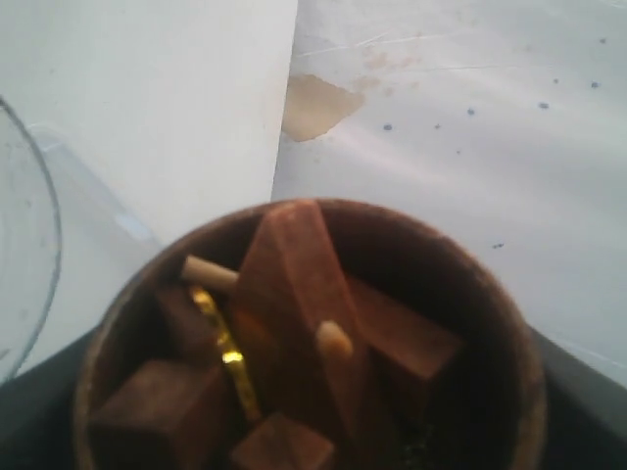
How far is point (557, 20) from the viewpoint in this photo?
2.119 ft

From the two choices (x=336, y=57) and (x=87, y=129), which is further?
(x=336, y=57)

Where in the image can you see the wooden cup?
(490, 305)

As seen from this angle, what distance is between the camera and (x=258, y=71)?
578 millimetres

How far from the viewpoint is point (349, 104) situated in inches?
27.30

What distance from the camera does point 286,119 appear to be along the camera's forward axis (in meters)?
0.71

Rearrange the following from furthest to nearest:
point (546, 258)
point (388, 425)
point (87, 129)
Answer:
point (546, 258), point (87, 129), point (388, 425)

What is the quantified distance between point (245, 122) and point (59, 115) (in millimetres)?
256

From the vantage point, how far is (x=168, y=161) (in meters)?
0.40

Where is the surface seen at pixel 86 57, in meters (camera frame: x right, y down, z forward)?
(-0.151, -0.105, 0.325)

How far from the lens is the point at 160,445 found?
6.0cm

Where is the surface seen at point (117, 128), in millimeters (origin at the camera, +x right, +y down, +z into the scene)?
(-140, -61, 347)

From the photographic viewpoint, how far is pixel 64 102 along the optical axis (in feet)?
1.00

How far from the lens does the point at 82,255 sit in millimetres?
310

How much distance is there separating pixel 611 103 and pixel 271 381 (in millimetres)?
652

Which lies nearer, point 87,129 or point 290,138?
point 87,129

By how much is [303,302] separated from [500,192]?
0.56 metres

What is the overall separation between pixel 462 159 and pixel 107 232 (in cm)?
44.8
